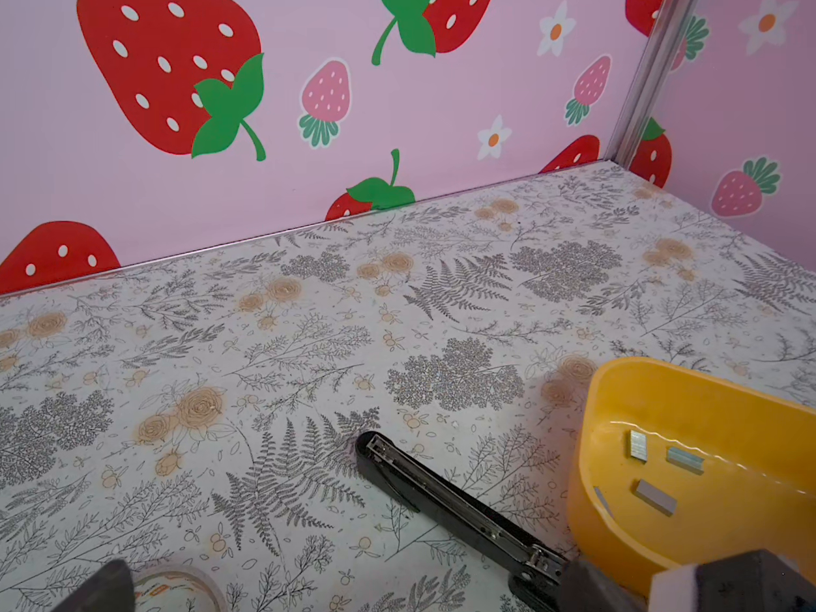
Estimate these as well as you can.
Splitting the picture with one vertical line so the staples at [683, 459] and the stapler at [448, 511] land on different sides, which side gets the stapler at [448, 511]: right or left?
left

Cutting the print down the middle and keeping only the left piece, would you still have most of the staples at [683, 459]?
no

